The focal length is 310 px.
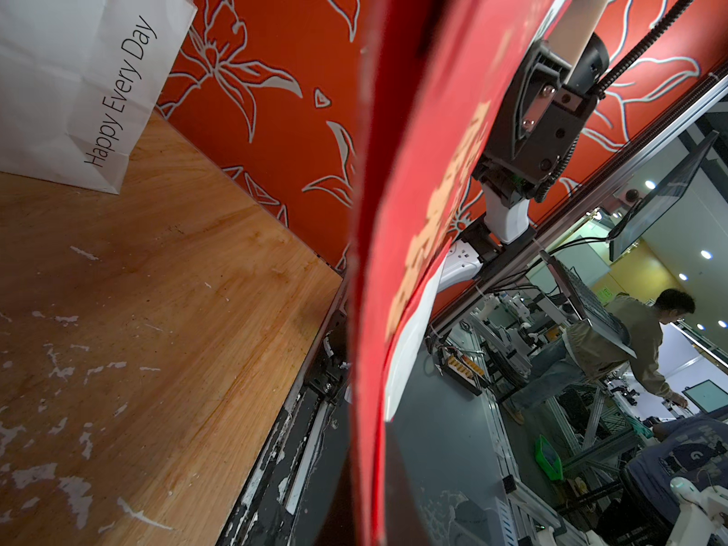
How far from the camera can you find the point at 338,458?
426 millimetres

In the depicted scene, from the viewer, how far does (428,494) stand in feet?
1.615

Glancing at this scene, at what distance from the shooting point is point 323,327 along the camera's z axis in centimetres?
58.3

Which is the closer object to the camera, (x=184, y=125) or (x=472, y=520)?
(x=472, y=520)

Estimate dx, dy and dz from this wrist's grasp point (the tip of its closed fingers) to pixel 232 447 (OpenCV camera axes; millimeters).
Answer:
(-146, 130, 247)

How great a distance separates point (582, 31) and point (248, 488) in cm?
48.7

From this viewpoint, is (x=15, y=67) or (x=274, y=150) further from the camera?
(x=274, y=150)

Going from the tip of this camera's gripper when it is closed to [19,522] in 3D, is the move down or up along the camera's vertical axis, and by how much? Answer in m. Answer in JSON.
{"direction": "down", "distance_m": 0.112}

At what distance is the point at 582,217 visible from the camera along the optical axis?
0.682 m

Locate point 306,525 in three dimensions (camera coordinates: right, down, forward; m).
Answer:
(-0.063, 0.258, 0.344)

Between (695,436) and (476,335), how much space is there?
6.099ft

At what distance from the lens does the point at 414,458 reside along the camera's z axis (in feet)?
1.731

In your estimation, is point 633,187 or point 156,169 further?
point 633,187

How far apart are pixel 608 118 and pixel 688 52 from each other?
0.156 m

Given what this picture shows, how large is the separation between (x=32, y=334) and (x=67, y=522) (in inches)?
6.13

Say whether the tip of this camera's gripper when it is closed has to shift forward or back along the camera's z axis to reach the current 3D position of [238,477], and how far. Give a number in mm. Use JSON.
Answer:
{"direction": "forward", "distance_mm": 232}

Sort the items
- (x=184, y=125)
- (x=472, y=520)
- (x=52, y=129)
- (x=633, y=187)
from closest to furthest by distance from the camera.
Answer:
(x=52, y=129) < (x=472, y=520) < (x=633, y=187) < (x=184, y=125)

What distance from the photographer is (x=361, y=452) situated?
0.077m

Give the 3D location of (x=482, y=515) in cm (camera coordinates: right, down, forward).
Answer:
(21.3, 40.5, 55.0)

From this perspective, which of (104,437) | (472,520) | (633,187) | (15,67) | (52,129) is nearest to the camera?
(104,437)

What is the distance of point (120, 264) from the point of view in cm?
39.2

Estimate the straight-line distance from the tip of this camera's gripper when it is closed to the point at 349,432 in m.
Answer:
0.410

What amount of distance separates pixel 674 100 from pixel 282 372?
2.900 ft

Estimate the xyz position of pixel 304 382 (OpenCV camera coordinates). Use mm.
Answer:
(-90, 154, 471)

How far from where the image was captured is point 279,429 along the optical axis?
0.397 meters

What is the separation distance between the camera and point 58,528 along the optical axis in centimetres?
23.1

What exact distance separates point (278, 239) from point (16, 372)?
1.486 ft
